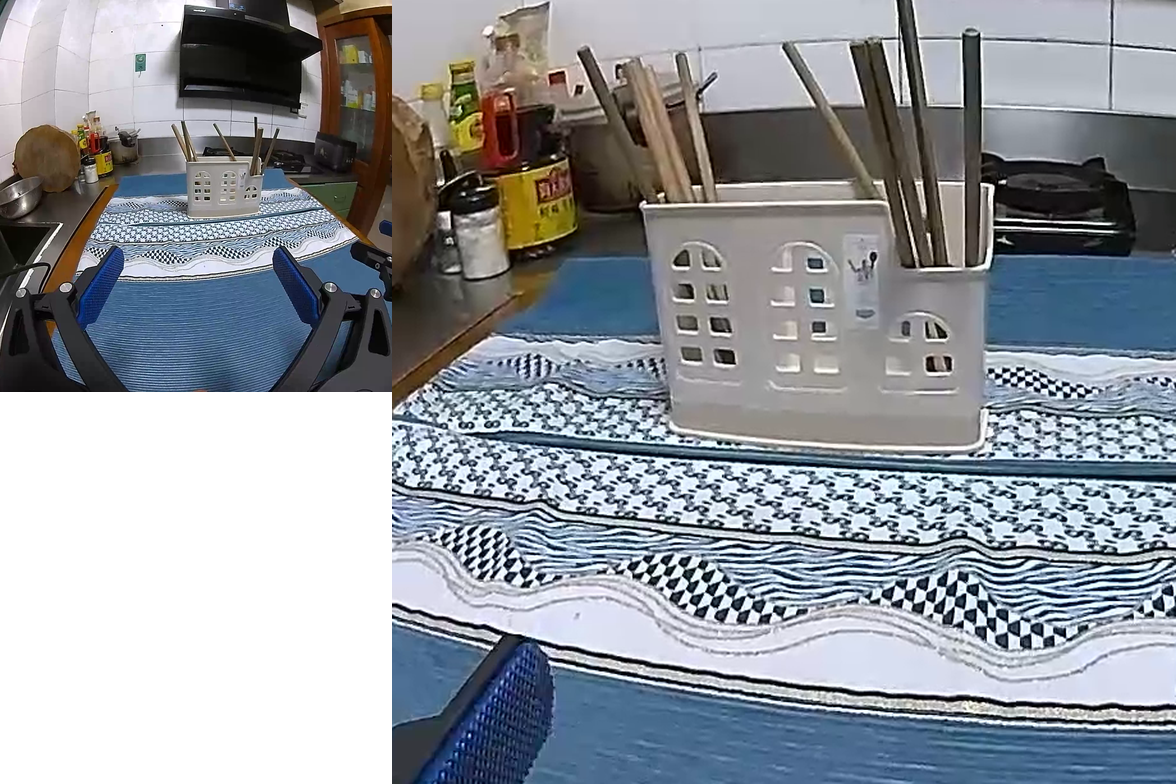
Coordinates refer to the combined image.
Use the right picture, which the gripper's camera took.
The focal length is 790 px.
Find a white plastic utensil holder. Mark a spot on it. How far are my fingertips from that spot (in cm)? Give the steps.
Where the fingertips would meet: at (866, 638), depth ~ 12.9 cm
White plastic utensil holder: at (820, 326), depth ~ 42.8 cm
Ahead = object depth - fingertip depth = 42.8 - 12.9 = 29.9 cm
Right of the fingertips ~ -2.3 cm
Down from the fingertips ~ -8.8 cm
Distance = sqrt(ahead**2 + right**2 + down**2) = sqrt(29.9**2 + (-2.3)**2 + (-8.8)**2) = 31.3 cm
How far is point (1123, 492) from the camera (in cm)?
40.8
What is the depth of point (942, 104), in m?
1.157
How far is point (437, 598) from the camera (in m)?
0.355
